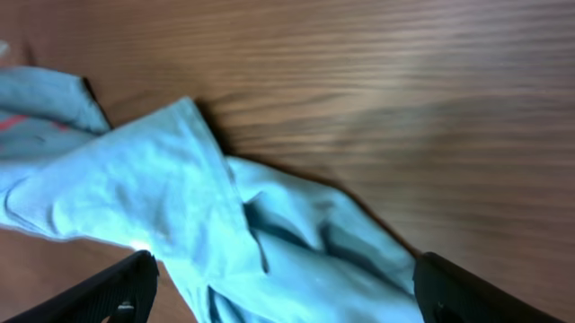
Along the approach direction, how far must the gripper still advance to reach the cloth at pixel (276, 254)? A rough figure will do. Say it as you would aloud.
Nine centimetres.
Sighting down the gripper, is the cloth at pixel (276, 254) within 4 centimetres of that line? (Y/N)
N.
